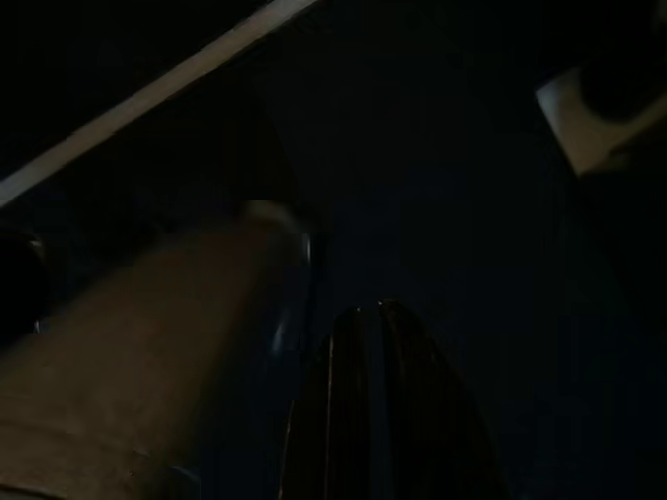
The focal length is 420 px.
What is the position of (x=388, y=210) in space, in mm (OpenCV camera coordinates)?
(85, -53, 645)

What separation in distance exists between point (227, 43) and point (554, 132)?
0.515 m

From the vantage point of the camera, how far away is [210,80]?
0.628 metres

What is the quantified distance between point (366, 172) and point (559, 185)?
0.985 ft

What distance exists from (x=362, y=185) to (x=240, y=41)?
0.282 m

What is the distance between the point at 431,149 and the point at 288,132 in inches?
8.66

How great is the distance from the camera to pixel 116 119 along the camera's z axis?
631 millimetres

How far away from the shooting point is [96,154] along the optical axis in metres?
0.634

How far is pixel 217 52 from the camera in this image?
2.055ft

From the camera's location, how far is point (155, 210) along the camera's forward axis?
0.636 m

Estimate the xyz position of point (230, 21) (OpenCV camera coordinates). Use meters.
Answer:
(-0.151, -0.333, 0.622)

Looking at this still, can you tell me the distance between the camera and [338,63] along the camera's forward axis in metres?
0.629

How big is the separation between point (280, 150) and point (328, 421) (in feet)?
1.960

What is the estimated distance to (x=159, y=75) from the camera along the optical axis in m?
0.628

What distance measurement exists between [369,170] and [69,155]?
0.455 m

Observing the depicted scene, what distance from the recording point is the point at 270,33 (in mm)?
625

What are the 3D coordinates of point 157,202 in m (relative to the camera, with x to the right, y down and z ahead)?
(-0.264, -0.065, 0.636)

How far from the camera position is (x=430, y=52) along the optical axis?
2.078 ft
